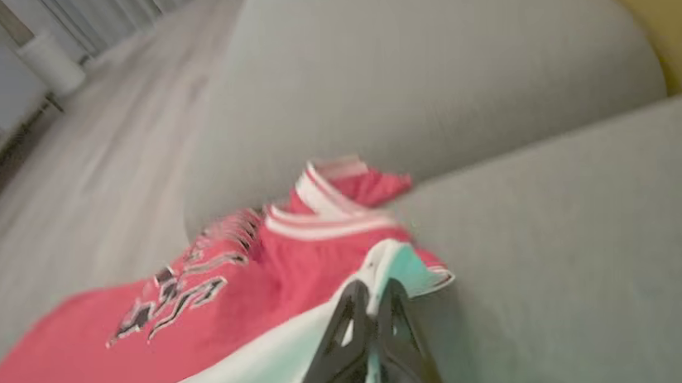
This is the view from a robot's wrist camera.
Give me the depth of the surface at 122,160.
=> 173.6cm
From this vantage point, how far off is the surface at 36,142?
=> 259.0cm
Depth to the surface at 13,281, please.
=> 144.1cm
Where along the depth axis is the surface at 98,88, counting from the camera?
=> 279.9cm
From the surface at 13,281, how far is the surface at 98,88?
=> 170.3cm
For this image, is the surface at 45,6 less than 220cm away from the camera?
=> no
